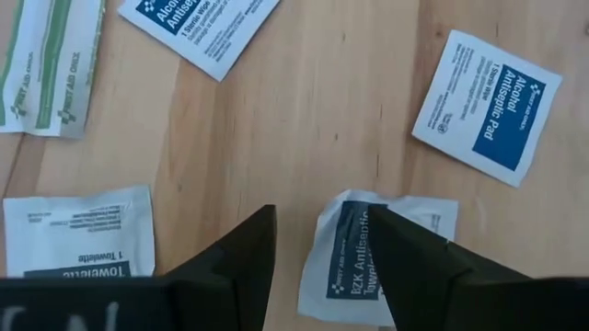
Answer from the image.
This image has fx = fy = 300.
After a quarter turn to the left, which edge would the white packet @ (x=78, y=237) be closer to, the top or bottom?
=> Bottom.
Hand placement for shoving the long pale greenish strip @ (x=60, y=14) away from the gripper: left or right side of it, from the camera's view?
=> Right.
